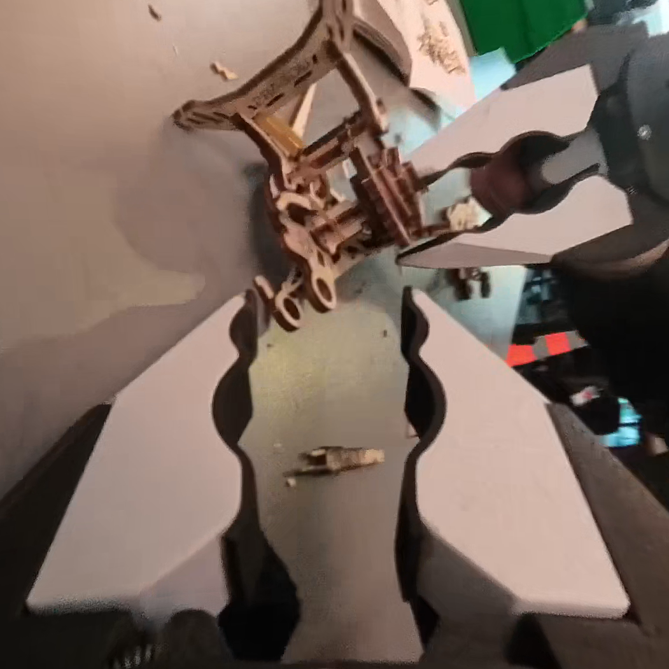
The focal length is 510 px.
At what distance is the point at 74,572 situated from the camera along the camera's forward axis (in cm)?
6.4

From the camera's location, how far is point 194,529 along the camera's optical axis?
0.227ft

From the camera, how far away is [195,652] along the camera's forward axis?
0.181ft

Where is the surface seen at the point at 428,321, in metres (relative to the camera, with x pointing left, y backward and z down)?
(-0.021, -0.116, -0.002)

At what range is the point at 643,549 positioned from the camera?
6.7 cm

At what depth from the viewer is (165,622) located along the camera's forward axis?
0.063 m

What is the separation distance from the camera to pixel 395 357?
242 mm

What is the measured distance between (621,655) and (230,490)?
0.172 ft

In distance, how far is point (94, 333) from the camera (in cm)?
11.3

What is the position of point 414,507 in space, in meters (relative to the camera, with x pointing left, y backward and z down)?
(-0.011, -0.072, 0.025)

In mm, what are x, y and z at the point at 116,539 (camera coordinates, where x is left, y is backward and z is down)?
(29, -68, 28)

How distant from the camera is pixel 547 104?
0.690 feet

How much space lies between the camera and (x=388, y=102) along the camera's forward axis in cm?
29.4
